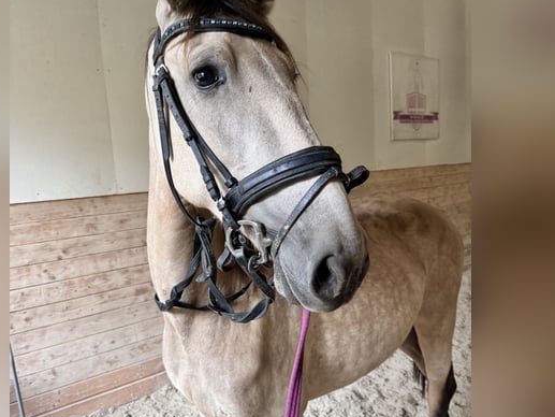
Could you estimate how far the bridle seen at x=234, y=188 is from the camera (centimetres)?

84.4 cm

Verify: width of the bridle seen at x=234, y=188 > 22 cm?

yes

